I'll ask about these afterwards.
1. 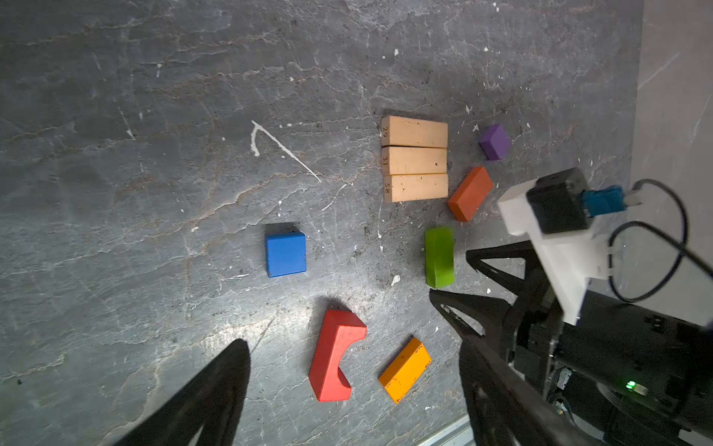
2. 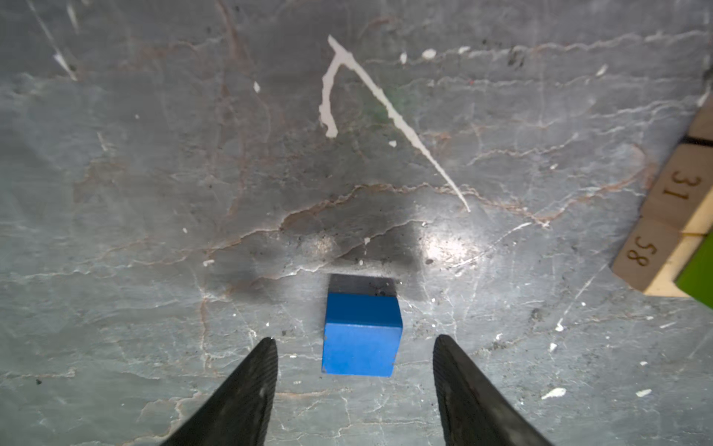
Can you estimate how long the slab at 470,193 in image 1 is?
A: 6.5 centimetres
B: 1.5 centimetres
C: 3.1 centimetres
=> A
